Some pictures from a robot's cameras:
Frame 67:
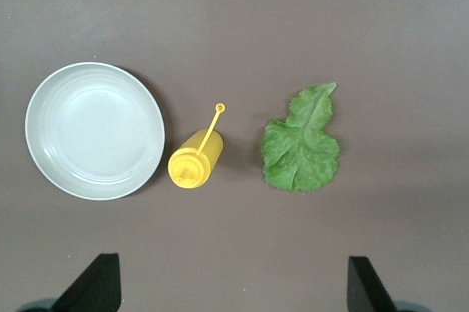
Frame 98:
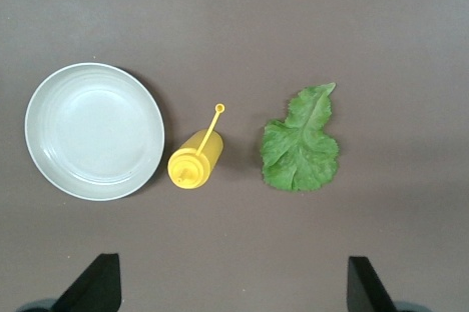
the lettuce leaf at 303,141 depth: 55.1 centimeters
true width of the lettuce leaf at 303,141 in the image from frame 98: 9.7 centimeters
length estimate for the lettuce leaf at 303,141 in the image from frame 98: 14.0 centimeters
